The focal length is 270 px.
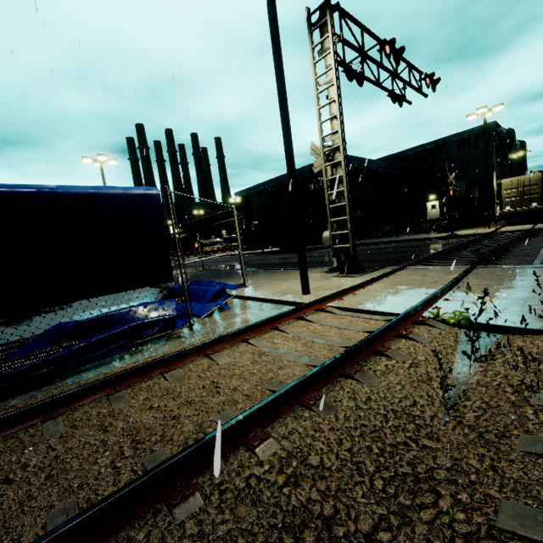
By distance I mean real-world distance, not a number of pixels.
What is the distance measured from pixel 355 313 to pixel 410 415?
324 centimetres

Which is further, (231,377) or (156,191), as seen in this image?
(156,191)

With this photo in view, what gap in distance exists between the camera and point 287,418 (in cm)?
259

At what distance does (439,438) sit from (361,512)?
99 cm

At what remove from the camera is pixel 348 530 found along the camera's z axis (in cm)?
165

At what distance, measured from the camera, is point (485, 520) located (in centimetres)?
156

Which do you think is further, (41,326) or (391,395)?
(41,326)

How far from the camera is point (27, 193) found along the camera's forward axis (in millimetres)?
4227

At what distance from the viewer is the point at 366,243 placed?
27672 millimetres

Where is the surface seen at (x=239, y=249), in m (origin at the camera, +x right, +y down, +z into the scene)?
(-1.20, -0.82, 10.23)

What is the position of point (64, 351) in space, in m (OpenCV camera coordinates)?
(-3.73, 1.44, 4.89)

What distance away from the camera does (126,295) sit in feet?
44.9

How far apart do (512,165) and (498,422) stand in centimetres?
7008

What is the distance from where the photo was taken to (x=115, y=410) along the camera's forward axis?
3.12 meters

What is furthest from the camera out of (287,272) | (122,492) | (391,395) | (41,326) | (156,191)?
(287,272)

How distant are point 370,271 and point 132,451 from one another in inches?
352

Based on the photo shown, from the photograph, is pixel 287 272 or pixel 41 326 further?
pixel 287 272

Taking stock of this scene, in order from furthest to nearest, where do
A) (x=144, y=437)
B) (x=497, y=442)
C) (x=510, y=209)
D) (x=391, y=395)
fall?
(x=510, y=209) > (x=391, y=395) > (x=144, y=437) > (x=497, y=442)

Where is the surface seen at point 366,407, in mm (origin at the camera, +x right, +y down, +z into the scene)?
(941, 1342, 2676)

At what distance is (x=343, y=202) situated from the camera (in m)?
9.51

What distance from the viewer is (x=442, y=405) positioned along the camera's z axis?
8.86 feet

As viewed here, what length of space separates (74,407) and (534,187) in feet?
106

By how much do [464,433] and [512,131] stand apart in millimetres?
71409
